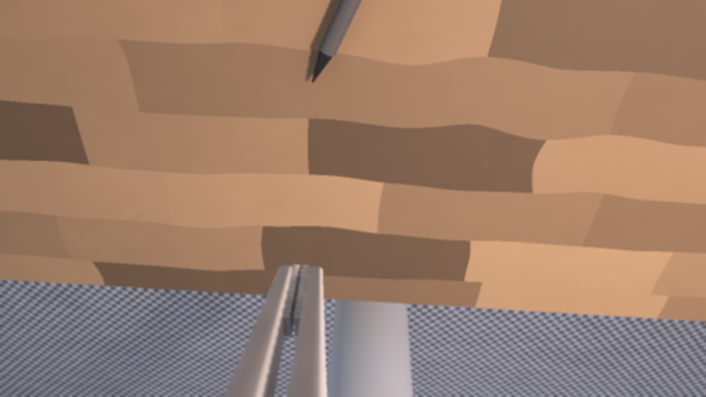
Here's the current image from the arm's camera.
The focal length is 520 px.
what's the real distance the spot at pixel 489,278 to the spot at pixel 652,280
A: 3.6 in
B: 5.1 in
Answer: B
The spot at pixel 580,323 or the pen at 335,33, which one's closer?
A: the spot at pixel 580,323
B: the pen at 335,33
Answer: B
Estimate how far from the lens the spot at pixel 99,356 is.
A: 98.4 in
B: 62.4 in
Answer: B
